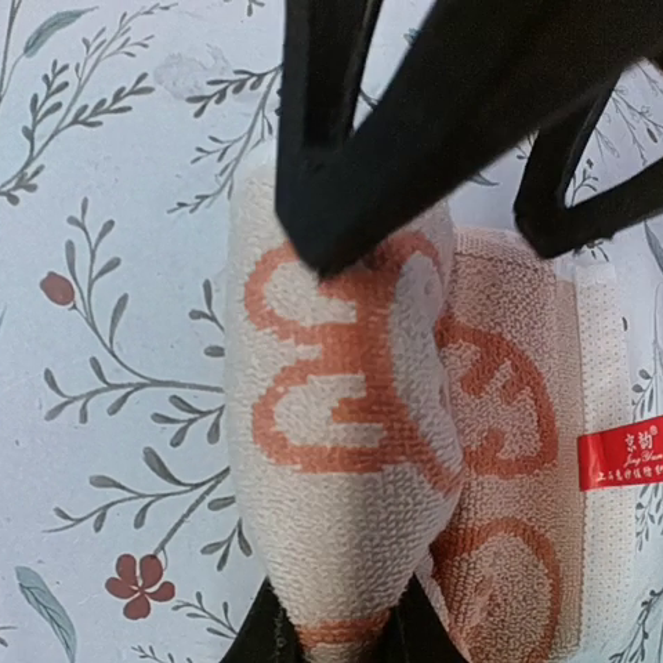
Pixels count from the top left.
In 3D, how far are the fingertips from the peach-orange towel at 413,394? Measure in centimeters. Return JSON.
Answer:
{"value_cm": 4.9}
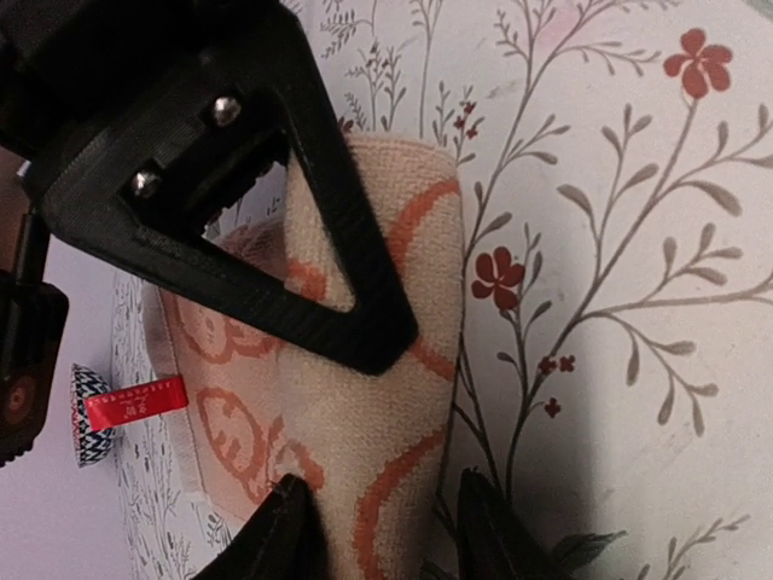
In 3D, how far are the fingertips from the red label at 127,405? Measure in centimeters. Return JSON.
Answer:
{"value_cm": 12.6}
